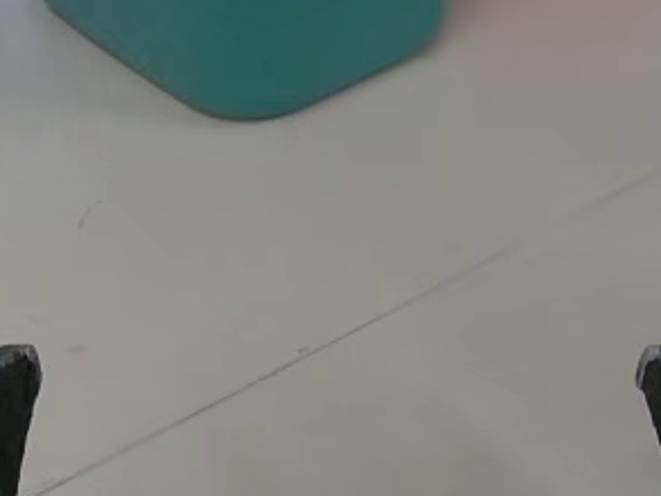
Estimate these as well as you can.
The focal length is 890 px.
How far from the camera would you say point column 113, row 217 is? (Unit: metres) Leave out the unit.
0.349

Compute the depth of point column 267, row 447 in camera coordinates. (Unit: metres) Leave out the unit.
0.258

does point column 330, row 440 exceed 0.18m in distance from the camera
Yes.

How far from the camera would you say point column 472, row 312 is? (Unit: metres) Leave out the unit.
0.303

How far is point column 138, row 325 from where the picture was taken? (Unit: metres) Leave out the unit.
0.300

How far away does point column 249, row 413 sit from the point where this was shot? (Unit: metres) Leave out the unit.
0.269

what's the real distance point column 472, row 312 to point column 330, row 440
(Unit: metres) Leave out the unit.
0.073

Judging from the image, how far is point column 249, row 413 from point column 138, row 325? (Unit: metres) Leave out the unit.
0.057

